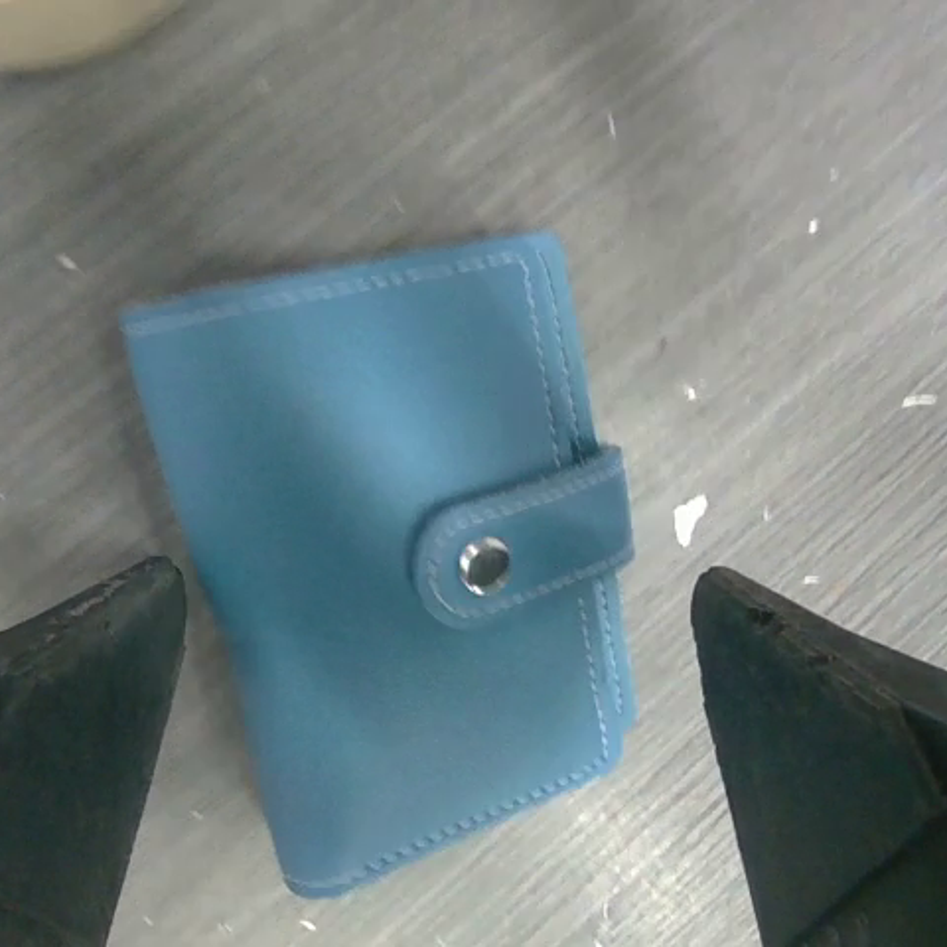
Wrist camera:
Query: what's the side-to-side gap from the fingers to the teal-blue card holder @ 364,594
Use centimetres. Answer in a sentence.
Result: Compared with the fingertips, the teal-blue card holder @ 364,594 sits off to the side by 1.2 cm to the left.
